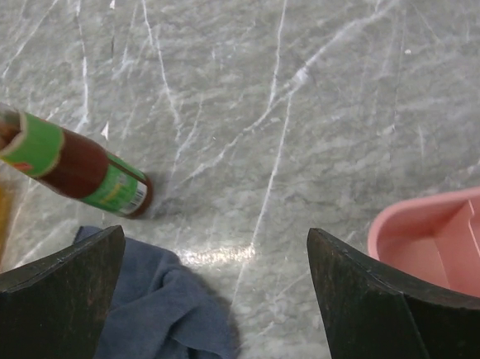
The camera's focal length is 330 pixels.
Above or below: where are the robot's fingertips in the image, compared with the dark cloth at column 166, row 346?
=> Above
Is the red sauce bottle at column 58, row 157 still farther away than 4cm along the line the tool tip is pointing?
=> Yes
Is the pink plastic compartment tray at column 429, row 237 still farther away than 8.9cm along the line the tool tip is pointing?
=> No
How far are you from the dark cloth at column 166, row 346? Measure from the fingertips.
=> 7.1in
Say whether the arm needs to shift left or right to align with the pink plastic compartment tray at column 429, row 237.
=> Right
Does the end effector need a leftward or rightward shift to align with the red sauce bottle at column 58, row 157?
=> Left
